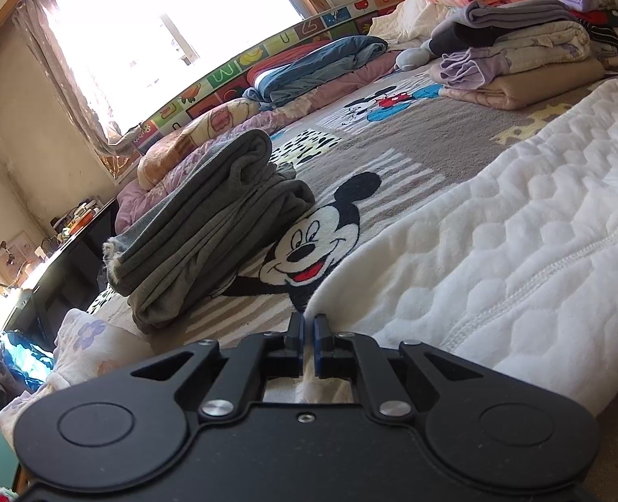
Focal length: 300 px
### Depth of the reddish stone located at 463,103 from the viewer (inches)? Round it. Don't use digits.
Not in the image.

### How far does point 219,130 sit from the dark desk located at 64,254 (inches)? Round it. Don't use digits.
Thirty-four inches.

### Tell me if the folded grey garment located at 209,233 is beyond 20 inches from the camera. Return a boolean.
False

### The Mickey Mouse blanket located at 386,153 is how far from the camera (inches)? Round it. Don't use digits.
Fourteen inches.

